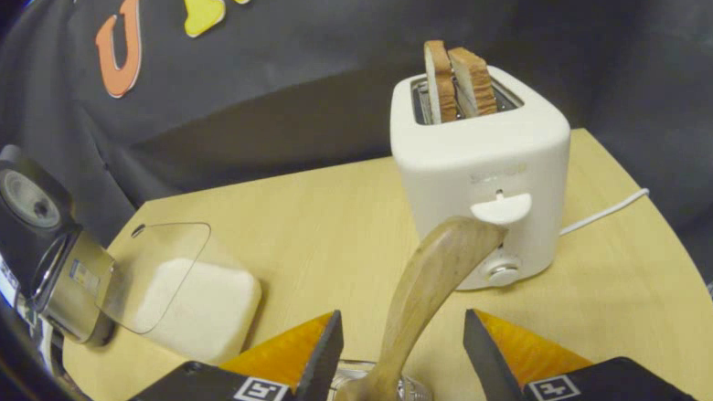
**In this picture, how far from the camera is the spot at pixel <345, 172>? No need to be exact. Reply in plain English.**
The distance between the lens and the spot at pixel <345, 172> is 54 centimeters.

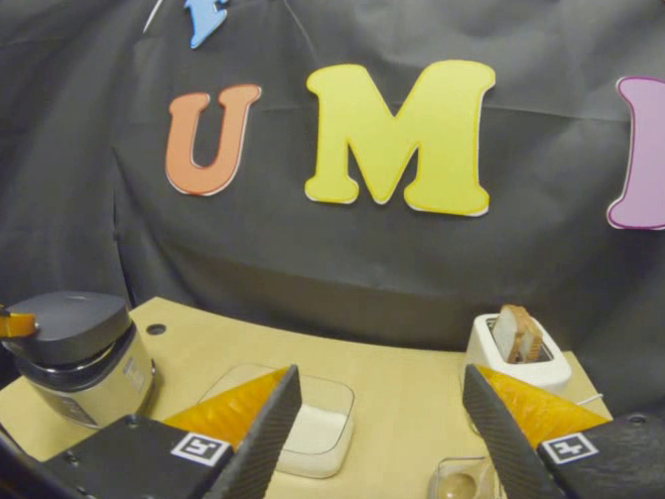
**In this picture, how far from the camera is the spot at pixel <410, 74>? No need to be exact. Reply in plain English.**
The distance between the lens and the spot at pixel <410, 74> is 52 centimeters.

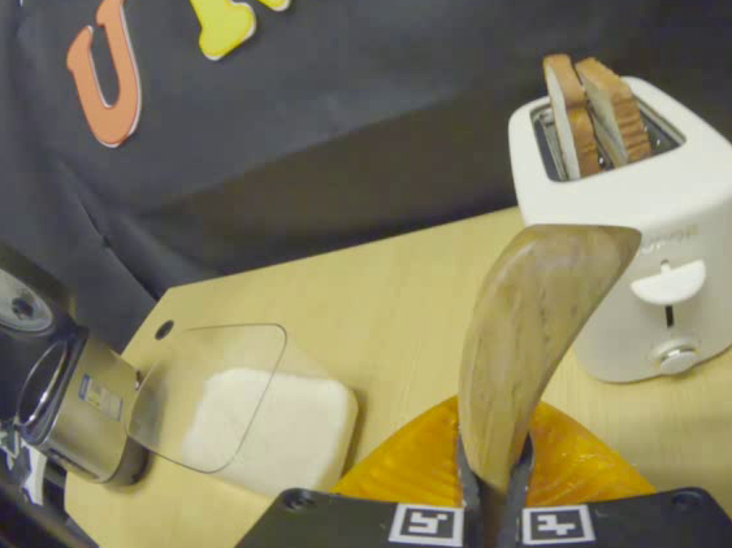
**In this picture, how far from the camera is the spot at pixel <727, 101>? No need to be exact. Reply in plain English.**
The distance between the lens and the spot at pixel <727, 101> is 31 centimeters.

